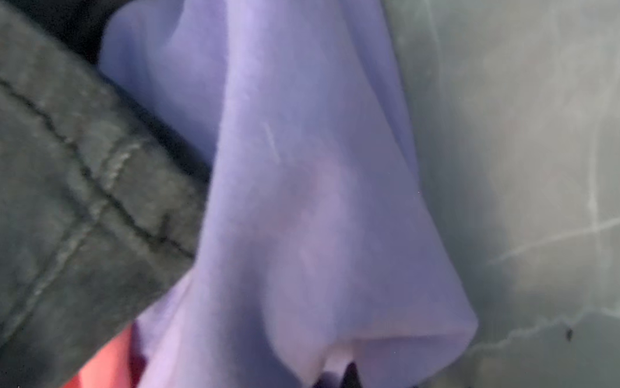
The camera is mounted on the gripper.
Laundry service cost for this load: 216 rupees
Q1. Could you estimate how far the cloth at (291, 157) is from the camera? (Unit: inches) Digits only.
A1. 2.9

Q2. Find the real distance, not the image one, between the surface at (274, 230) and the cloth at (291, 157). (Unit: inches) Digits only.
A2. 0.5

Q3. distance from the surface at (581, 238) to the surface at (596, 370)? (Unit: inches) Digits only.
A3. 1.0

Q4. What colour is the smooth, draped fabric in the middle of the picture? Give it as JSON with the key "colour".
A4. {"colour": "light purple"}

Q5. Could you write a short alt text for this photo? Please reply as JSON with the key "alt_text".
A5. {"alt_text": "Close-up of rumpled fabric items lying together on a marbled surface"}

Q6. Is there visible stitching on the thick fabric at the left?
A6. Yes, there is.

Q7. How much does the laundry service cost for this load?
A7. 216 rupees

